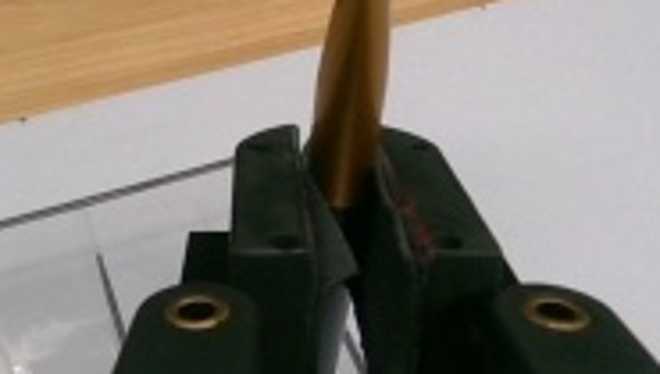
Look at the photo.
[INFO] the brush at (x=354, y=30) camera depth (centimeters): 9
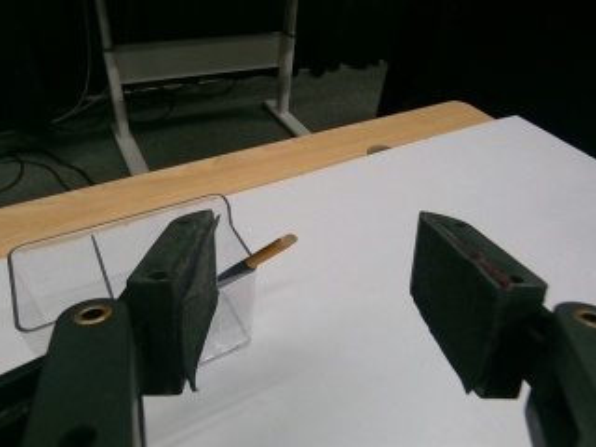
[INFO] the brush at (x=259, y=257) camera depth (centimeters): 23
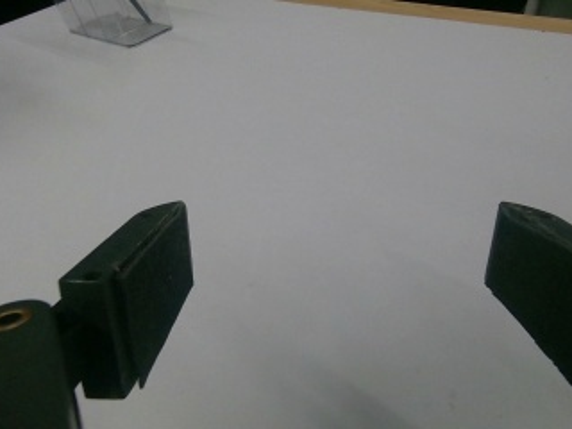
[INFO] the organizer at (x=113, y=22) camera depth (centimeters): 39
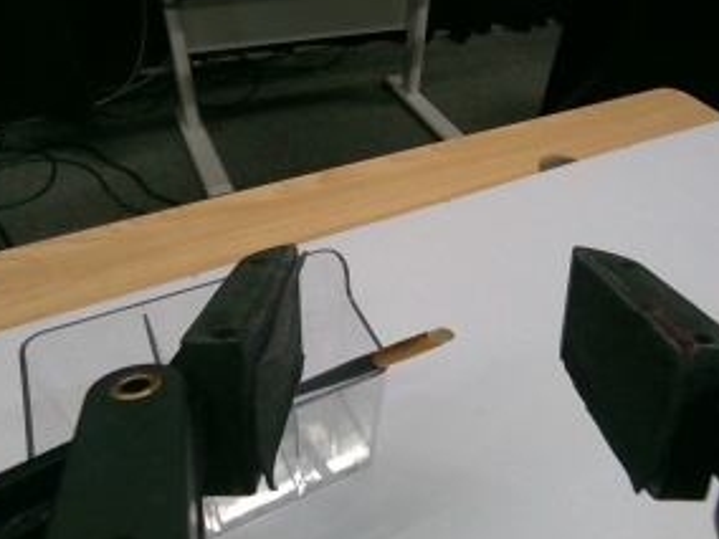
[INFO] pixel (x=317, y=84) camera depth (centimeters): 196
